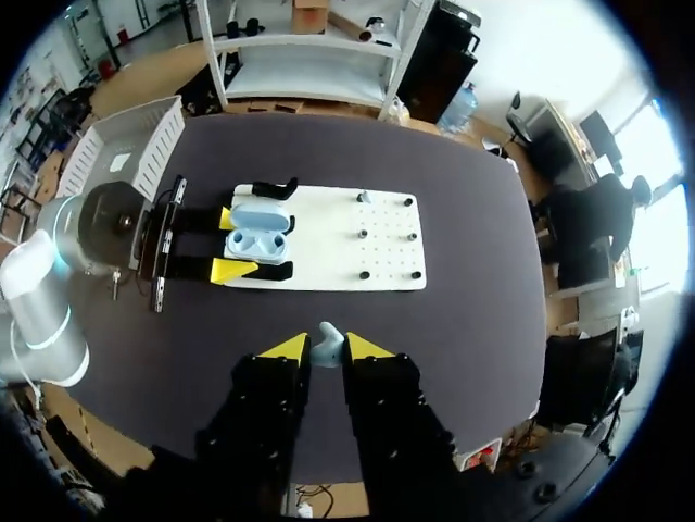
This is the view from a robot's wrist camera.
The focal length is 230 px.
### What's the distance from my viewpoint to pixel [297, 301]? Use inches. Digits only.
12.0

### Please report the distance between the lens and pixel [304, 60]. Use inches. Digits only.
52.1

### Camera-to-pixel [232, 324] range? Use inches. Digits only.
11.2

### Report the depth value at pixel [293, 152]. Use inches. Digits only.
14.6

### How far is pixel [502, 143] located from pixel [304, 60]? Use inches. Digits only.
77.0

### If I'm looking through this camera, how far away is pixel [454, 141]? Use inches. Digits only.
17.4

